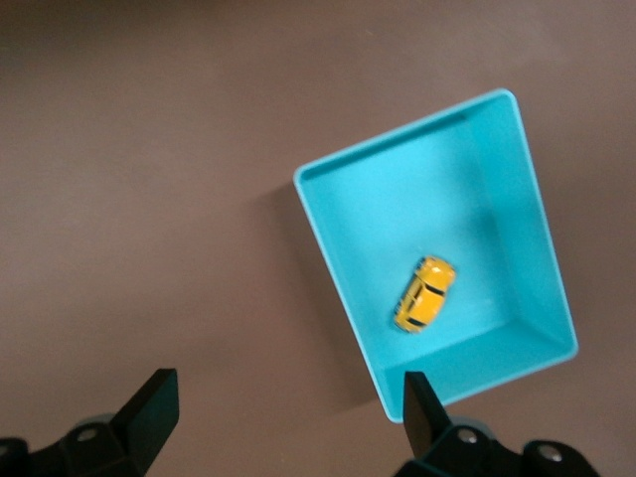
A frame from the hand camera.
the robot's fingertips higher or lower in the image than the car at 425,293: Lower
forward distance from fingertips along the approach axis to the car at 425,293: 33.3 centimeters
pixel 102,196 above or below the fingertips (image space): Above
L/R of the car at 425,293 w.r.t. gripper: Right
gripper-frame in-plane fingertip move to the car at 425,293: 15.1 centimeters right; 4.9 centimeters down
